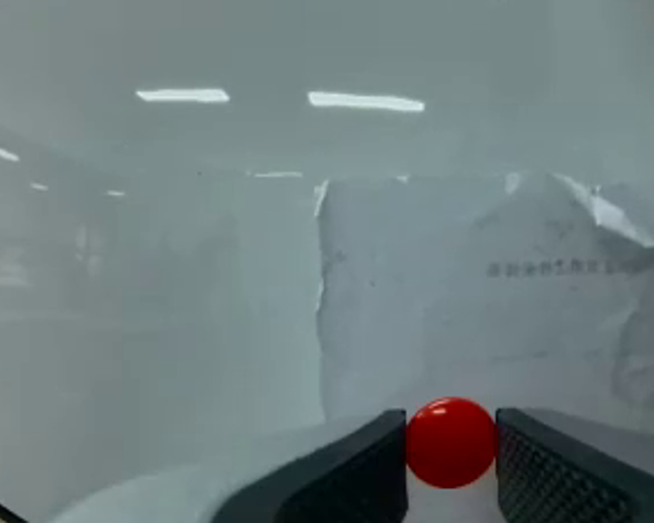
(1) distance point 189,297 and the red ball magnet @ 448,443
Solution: 21.1 cm
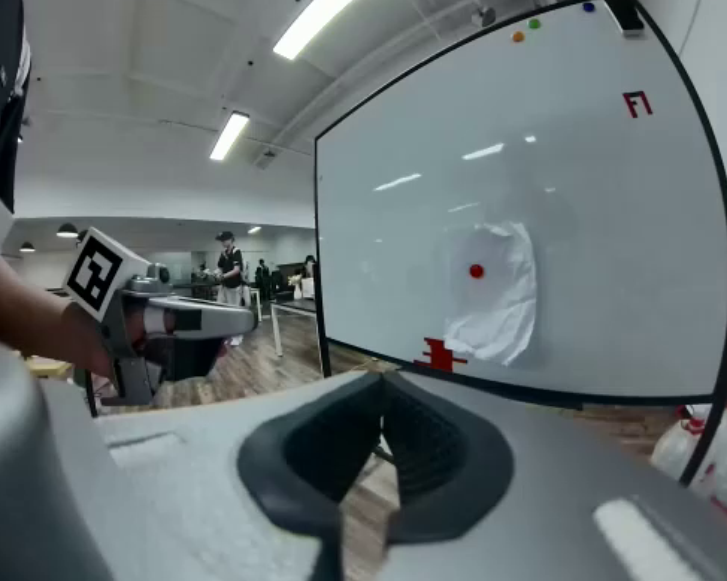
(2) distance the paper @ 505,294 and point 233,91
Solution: 379.2 cm
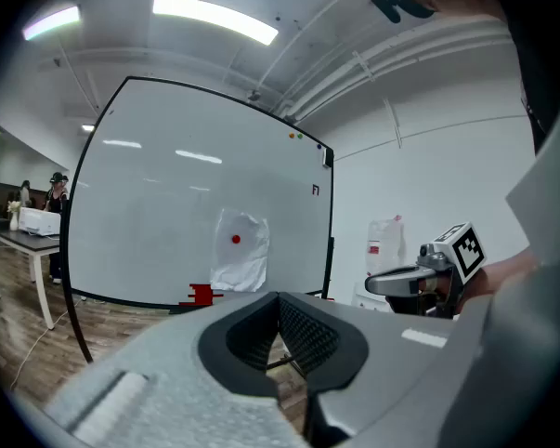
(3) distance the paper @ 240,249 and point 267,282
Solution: 19.3 cm
